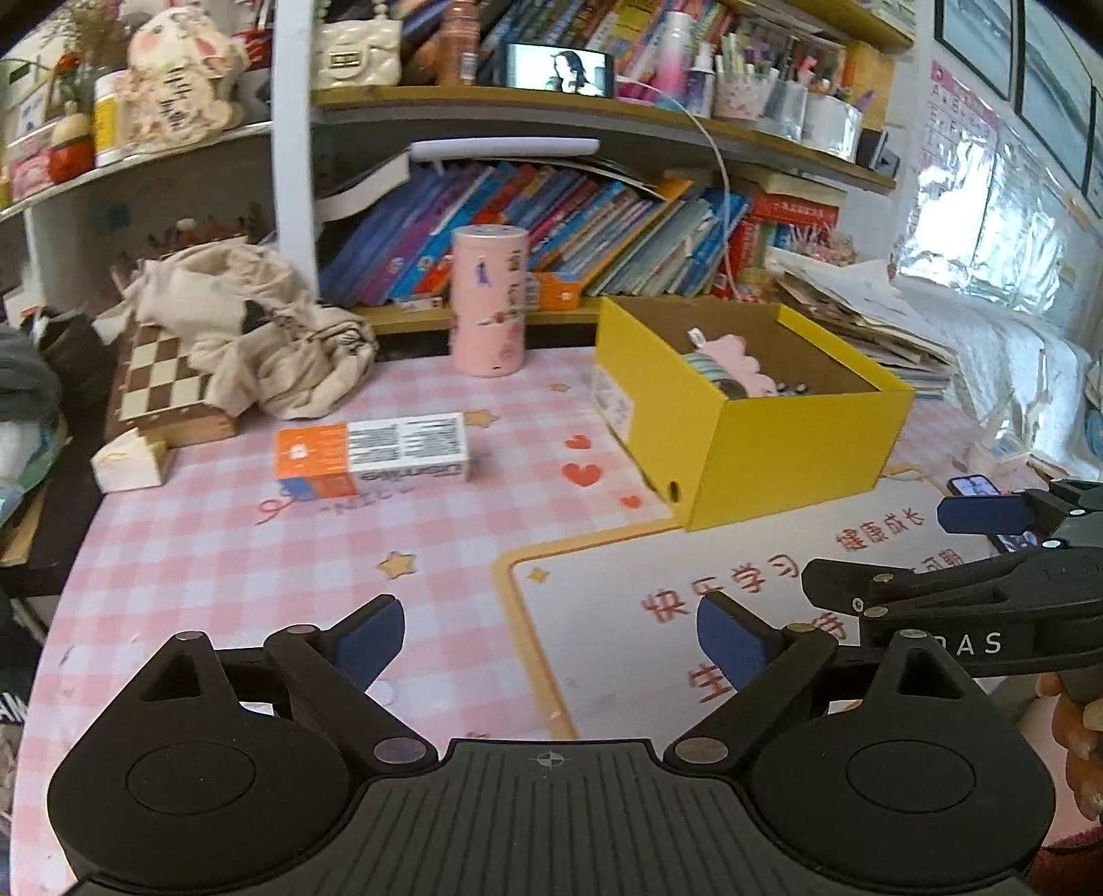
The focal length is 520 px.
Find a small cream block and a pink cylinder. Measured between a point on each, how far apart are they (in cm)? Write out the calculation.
Small cream block: at (132, 462), depth ≈ 36.1 cm
Pink cylinder: at (490, 300), depth ≈ 52.8 cm
Difference across the image ≈ 36.9 cm
Depth difference = 52.8 - 36.1 = 16.7 cm
Total distance = √(difference across the image² + depth difference²) = √(36.9² + 16.7²) = 40.5 cm
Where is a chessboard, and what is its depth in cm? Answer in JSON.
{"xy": [159, 387], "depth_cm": 40.5}
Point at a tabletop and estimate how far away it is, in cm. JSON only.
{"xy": [207, 552], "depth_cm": 33.1}
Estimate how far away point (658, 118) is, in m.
0.53
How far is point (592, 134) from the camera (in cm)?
66.2
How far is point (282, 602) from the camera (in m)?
0.31
